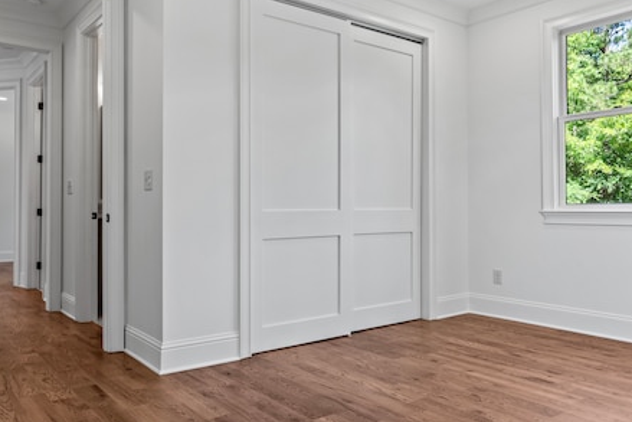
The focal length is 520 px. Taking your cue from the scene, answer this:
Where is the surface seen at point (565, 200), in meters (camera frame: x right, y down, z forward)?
(1.99, -0.08, 4.28)

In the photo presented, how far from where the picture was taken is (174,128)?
119 inches

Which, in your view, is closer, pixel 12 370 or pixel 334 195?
pixel 12 370

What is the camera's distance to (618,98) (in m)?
4.00

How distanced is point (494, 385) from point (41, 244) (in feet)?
16.0

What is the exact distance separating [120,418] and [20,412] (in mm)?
489

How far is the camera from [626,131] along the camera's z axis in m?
3.93

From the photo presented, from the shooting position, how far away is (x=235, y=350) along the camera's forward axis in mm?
3241

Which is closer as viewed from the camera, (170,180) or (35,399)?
(35,399)

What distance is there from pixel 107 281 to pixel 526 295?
10.8 ft

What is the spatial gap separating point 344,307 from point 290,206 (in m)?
0.91

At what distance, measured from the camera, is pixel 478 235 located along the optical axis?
478 cm

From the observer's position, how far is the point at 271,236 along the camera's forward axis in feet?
11.4

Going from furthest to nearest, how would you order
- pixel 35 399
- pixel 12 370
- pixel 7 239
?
pixel 7 239
pixel 12 370
pixel 35 399

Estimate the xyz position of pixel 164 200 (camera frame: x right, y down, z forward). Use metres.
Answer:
(-0.87, -0.06, 2.98)

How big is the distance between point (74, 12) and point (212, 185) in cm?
233

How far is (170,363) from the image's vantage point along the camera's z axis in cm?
296

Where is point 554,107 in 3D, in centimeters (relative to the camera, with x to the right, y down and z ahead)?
(190, -83, 427)

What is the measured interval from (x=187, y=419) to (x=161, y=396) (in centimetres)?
35

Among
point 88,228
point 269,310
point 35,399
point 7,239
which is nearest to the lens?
point 35,399

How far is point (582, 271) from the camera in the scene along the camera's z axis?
4.08 m

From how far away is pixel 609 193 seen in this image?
13.2ft
